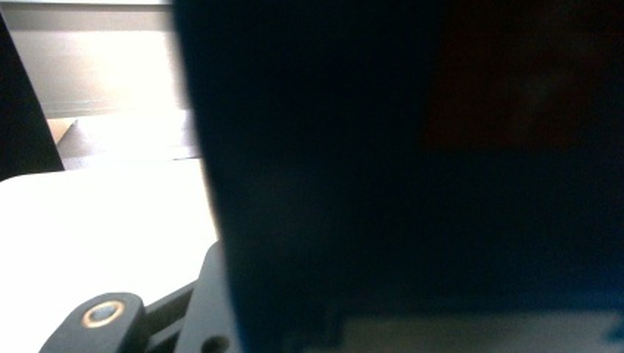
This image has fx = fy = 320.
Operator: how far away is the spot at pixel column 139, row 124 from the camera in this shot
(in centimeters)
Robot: Around 155.7 cm.
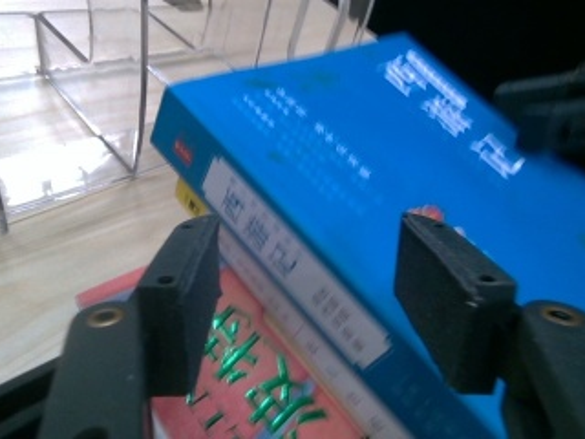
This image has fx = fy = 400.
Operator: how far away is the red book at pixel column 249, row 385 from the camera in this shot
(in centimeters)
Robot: Around 13.7 cm.
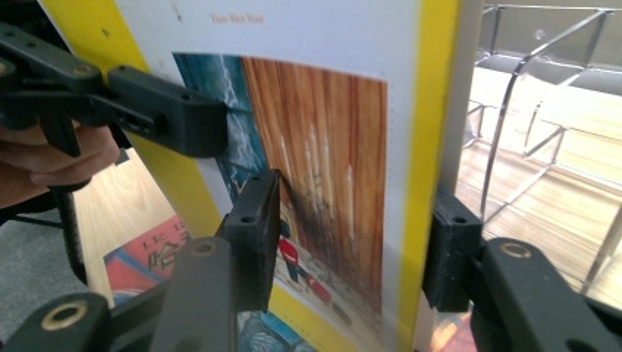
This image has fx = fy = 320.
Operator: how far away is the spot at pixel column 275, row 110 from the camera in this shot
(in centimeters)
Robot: Around 9.2 cm.
